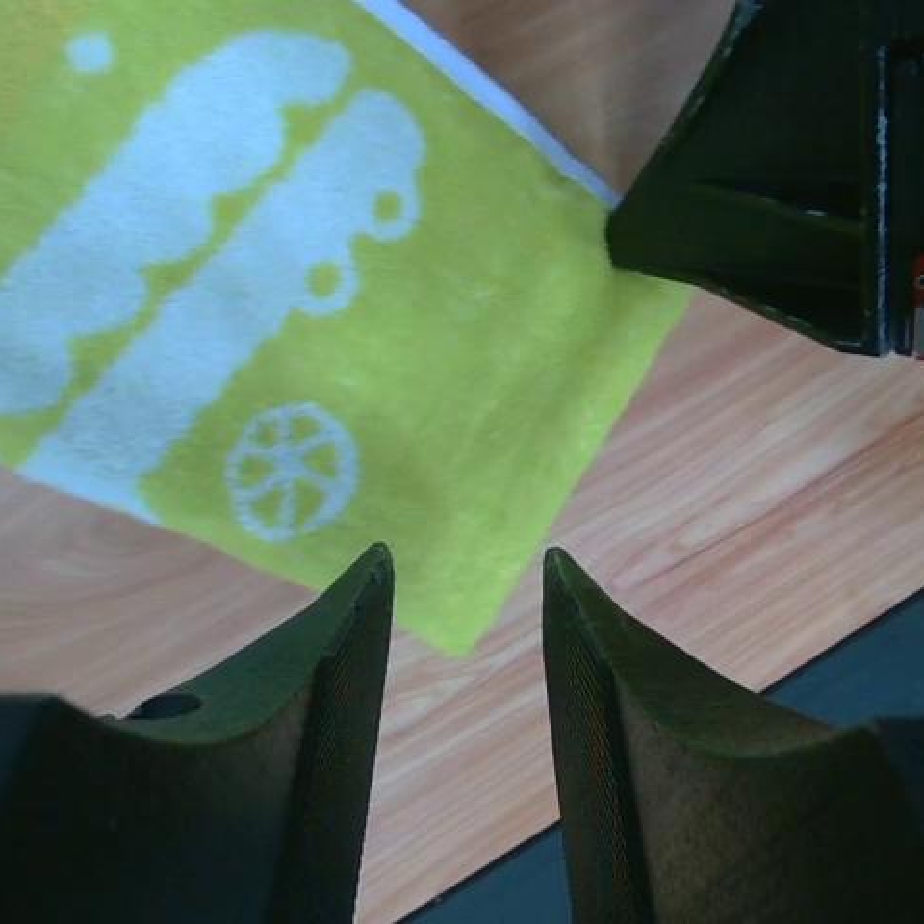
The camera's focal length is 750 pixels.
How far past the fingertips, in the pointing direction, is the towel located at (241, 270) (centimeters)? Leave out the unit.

5.7

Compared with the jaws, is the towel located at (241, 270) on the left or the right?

left

